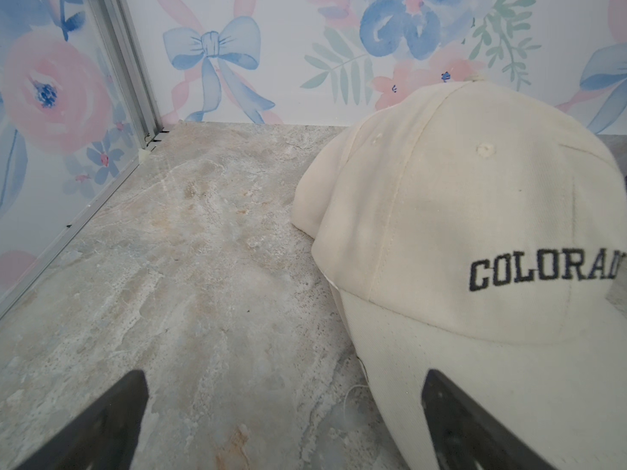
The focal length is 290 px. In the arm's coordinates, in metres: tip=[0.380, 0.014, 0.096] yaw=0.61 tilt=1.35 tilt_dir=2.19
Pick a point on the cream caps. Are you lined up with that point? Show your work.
Cream caps: at (458, 223)
Going straight down, the gripper lands at: (292, 457)
Error right in the picture ≈ 0.088 m
Error up in the picture ≈ 0.069 m
Picture right, in the arm's axes = (cos(yaw), sin(yaw)) = (cos(0.61), sin(0.61)) = (0.820, 0.573)
Picture up, in the arm's axes = (-sin(yaw), cos(yaw)) = (-0.573, 0.820)
Move = error right × picture right + error up × picture up = 0.088 × (0.820, 0.573) + 0.069 × (-0.573, 0.820) = (0.033, 0.107) m
Target = tip + move = (0.380, 0.014) + (0.033, 0.107) = (0.413, 0.121) m
Length of the move = √(0.033² + 0.107²) = 0.112 m
Lined up (within 0.02 m)? 0.112 ≥ 0.02, so no
